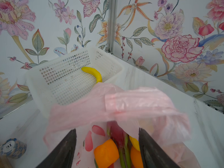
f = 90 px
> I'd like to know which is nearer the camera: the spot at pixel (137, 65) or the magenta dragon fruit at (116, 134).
the magenta dragon fruit at (116, 134)
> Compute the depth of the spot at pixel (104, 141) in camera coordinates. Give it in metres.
about 0.322m
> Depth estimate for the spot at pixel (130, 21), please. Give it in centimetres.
about 54.7cm
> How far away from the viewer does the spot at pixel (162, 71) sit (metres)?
about 0.588m
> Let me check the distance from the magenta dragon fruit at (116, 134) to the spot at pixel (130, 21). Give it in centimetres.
about 55.7cm
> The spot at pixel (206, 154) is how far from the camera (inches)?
about 13.1in
